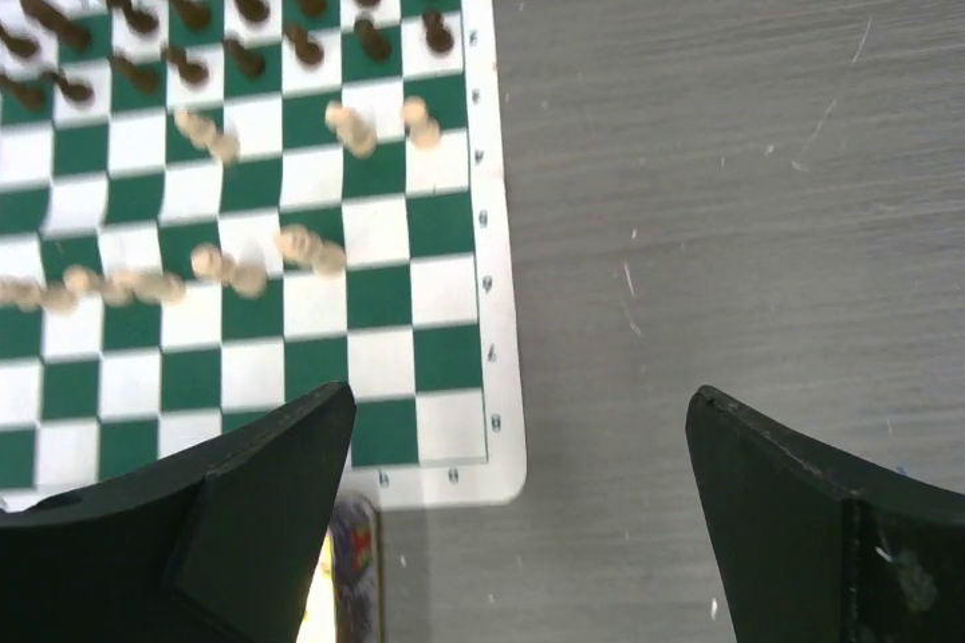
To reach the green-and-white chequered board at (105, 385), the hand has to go left.
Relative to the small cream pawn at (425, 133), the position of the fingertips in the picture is lower.
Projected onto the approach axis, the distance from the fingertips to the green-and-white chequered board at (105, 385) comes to 104 millimetres.
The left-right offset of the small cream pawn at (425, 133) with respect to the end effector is 52 millimetres left.
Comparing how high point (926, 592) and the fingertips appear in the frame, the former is lower.
